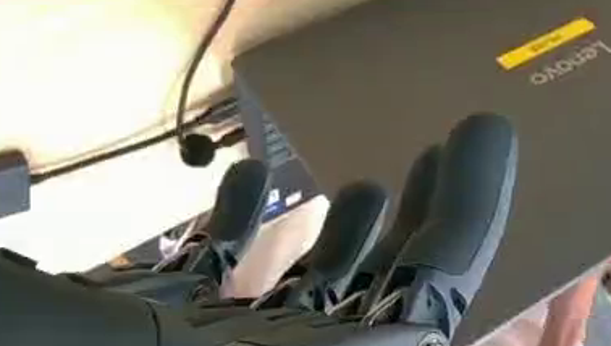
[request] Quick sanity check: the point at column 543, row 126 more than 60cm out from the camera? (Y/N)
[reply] N.
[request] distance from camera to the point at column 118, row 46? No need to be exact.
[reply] 43cm.
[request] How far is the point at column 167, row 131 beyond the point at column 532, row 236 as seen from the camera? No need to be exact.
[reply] 15cm.
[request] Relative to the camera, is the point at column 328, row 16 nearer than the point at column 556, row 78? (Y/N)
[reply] N.
